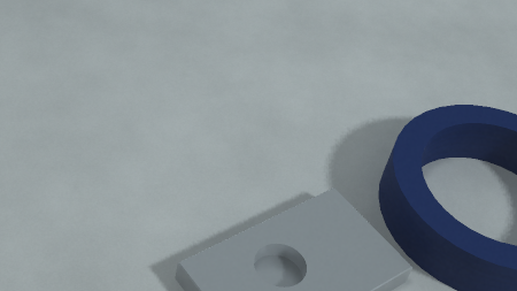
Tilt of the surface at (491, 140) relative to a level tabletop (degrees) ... 90 degrees
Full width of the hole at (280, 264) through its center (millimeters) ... 22 mm
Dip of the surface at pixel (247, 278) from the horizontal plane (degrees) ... 0 degrees
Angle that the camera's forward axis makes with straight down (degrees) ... 46 degrees
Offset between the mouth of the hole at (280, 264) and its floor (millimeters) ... 8 mm
